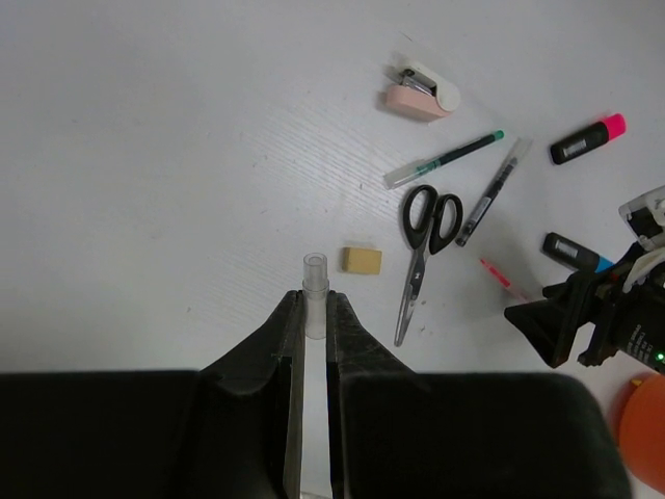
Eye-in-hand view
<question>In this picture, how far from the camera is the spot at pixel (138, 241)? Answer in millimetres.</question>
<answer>306</answer>
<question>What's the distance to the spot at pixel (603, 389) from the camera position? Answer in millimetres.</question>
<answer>505</answer>
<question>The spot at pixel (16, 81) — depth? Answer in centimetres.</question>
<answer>27.3</answer>
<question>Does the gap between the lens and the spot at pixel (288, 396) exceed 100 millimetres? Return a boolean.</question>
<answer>False</answer>
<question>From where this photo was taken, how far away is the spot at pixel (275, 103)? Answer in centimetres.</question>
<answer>33.6</answer>
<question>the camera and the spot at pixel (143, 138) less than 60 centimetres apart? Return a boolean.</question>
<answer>True</answer>
